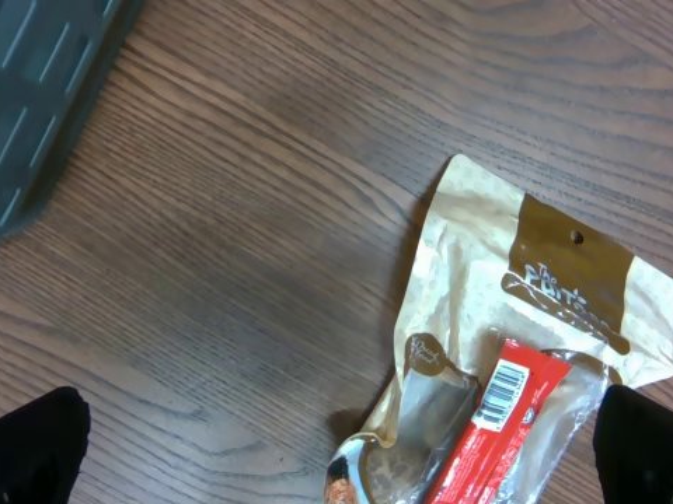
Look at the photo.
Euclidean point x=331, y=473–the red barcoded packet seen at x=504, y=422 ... 0.092 metres.
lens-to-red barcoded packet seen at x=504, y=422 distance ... 0.207 metres.
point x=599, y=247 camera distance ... 0.240 metres.
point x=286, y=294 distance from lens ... 0.248 metres.
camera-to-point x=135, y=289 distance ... 0.248 metres.
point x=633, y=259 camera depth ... 0.244 metres.
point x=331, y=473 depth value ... 0.236 metres.
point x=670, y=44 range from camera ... 0.236 metres.
